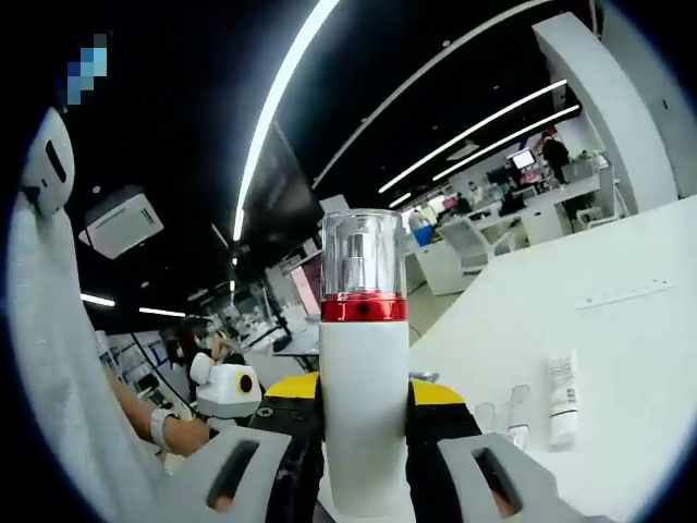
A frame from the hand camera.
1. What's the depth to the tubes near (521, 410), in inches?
Around 8.5 inches.
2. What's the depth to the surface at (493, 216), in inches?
Around 101.6 inches.
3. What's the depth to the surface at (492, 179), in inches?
Around 169.5 inches.
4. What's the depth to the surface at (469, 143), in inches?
Around 174.9 inches.
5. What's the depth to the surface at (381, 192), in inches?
Around 209.0 inches.
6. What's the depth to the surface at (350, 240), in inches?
Around 3.7 inches.
